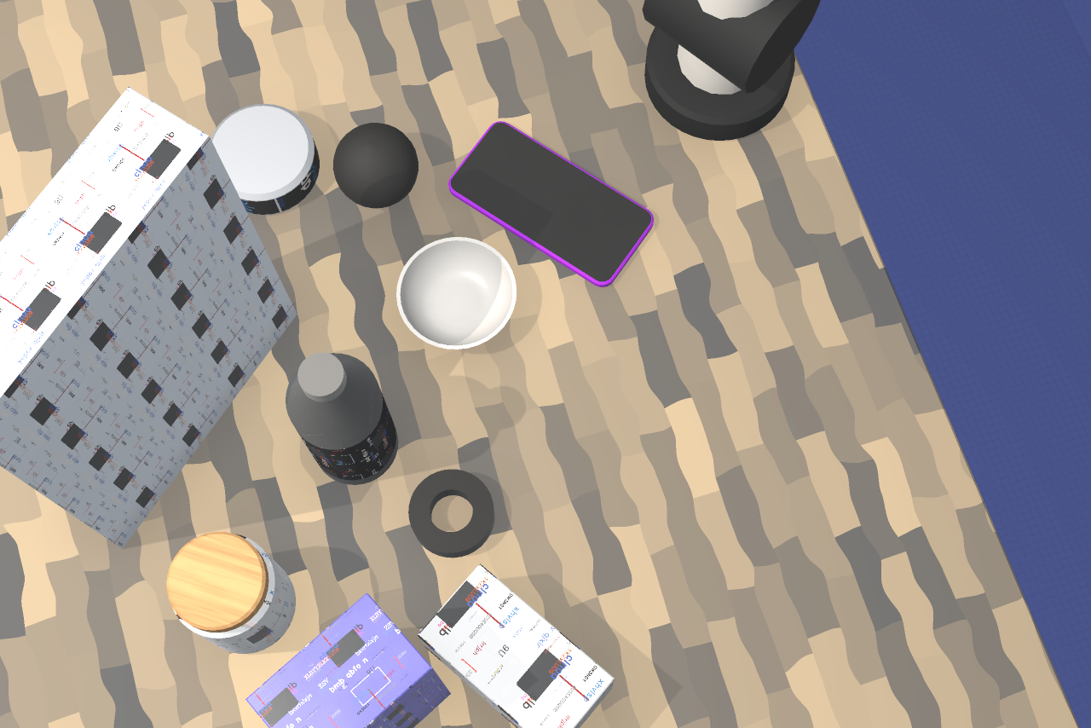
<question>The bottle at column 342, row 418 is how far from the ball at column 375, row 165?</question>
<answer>roughly 0.234 m</answer>
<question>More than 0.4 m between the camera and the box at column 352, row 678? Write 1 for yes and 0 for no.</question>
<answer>1</answer>
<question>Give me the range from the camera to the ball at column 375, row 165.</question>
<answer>roughly 1.117 m</answer>
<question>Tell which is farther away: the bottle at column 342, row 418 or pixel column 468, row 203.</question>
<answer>pixel column 468, row 203</answer>
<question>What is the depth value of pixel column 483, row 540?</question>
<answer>roughly 1.080 m</answer>
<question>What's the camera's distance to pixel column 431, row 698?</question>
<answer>roughly 1.001 m</answer>
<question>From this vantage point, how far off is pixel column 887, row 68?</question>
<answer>roughly 2.014 m</answer>
